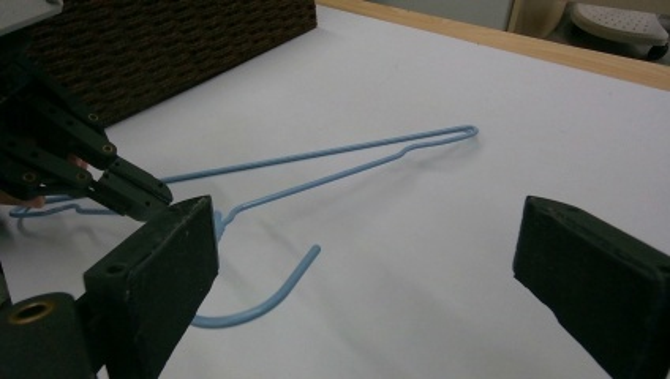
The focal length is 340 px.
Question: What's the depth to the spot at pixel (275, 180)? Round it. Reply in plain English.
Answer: 11 inches or so.

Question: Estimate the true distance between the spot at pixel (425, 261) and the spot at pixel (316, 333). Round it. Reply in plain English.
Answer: I'd say 3 inches.

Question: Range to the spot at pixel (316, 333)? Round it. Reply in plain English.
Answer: It's about 8 inches away.

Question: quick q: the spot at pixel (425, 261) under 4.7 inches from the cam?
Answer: No

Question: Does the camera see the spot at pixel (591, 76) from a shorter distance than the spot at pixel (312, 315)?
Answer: No

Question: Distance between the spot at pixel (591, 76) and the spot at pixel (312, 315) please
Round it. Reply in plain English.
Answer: About 14 inches apart.

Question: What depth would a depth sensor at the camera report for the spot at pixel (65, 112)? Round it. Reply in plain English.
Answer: Roughly 8 inches.

